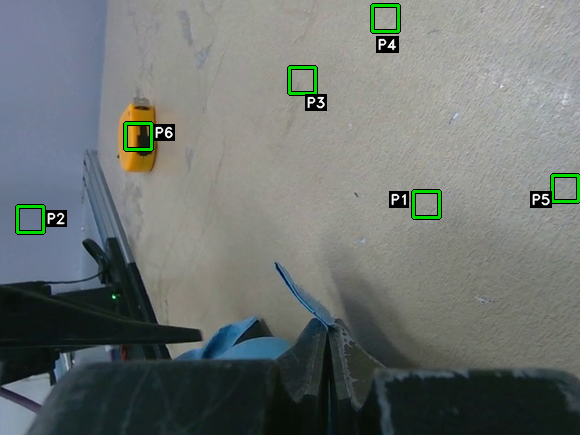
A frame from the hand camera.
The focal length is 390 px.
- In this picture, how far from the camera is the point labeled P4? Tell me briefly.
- The camera is 137 millimeters from the point labeled P4.
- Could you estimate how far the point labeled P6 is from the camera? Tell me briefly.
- 361 millimeters from the camera.
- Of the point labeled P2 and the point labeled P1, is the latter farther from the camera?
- no
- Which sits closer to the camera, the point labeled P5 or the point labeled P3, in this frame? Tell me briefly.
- It's the point labeled P5.
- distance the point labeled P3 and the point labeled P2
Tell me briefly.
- About 642 millimeters apart.
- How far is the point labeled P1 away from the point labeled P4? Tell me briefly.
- My estimate is 68 millimeters.
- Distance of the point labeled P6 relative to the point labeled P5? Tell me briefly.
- Around 343 millimeters.
